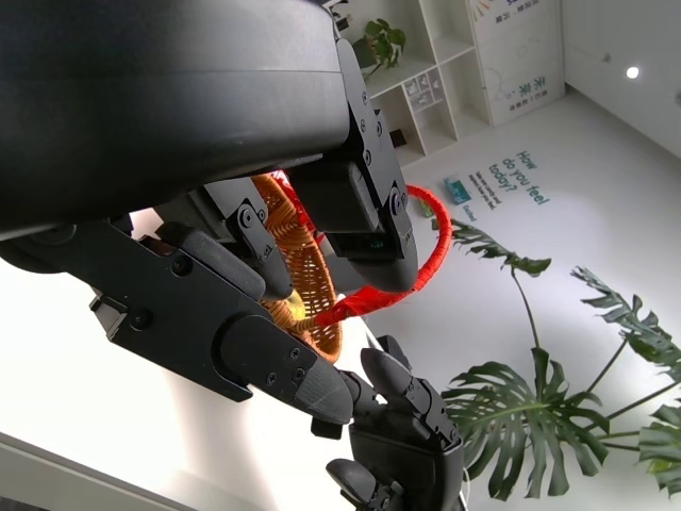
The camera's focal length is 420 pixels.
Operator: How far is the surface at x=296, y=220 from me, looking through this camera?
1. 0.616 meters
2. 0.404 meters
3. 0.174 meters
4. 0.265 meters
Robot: 2. 0.404 meters
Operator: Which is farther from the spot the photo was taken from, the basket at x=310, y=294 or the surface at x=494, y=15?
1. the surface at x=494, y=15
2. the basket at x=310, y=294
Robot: 1. the surface at x=494, y=15
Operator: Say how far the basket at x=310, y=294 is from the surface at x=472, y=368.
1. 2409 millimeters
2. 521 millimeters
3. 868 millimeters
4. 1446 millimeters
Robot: 4. 1446 millimeters
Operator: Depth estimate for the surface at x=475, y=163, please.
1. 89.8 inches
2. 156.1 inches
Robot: 2. 156.1 inches
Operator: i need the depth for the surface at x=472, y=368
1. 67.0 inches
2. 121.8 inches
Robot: 1. 67.0 inches
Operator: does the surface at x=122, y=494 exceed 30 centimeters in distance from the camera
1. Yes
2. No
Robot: 2. No
